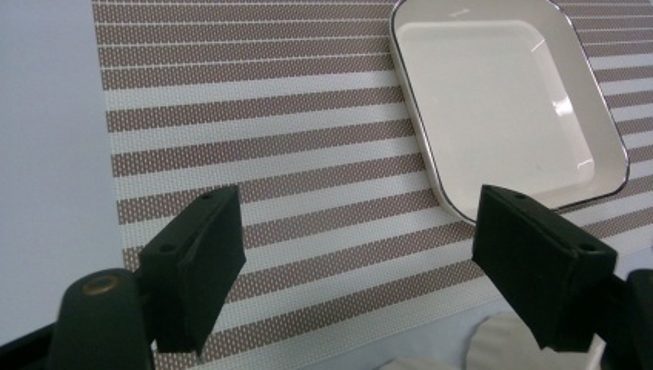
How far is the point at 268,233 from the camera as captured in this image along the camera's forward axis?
0.552 feet

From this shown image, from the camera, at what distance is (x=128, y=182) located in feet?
0.515

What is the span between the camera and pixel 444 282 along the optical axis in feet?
0.614

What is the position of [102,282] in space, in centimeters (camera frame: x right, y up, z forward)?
(-4.2, -1.8, 6.2)

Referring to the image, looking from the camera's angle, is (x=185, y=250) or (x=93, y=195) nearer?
(x=185, y=250)

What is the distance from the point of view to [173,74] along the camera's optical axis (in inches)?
6.88

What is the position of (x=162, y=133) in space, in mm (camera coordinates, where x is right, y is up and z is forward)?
(-82, 26, 166)

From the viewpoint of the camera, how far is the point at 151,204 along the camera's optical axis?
0.516 feet

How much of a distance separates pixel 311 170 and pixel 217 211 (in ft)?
0.342

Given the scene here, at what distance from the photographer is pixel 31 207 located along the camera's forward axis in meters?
0.145

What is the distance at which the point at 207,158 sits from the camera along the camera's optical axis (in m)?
0.169

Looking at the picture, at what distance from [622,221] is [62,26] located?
36.4 centimetres

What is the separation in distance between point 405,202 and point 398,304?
0.056 m

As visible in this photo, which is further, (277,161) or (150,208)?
(277,161)

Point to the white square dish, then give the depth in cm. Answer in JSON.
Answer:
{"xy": [499, 99], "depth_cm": 23.0}

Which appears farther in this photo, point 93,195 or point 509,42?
point 509,42

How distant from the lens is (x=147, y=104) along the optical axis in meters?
0.168

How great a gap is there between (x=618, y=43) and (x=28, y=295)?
431mm
